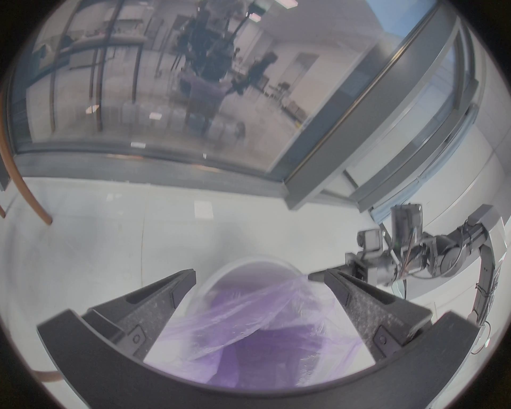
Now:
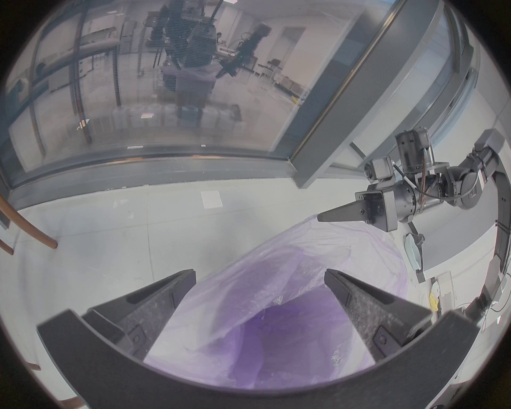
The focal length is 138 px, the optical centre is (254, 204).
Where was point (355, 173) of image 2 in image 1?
[345, 202]
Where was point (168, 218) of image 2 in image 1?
[161, 220]
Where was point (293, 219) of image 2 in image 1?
[281, 238]
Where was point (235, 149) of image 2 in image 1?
[235, 164]
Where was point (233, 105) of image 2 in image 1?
[238, 122]
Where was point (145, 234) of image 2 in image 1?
[137, 232]
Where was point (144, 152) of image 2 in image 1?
[148, 152]
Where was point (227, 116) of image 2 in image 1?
[232, 131]
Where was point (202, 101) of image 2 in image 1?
[210, 111]
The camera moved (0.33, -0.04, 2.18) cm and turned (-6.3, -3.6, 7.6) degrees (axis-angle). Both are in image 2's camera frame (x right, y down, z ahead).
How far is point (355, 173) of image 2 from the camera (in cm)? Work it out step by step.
Same point in image 1: (345, 202)
Lens distortion: too large to triangulate
Estimated depth ≈ 117.3 cm
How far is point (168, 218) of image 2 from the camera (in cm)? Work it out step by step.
Same point in image 1: (161, 220)
Lens distortion: too large to triangulate
Estimated depth ≈ 36.6 cm
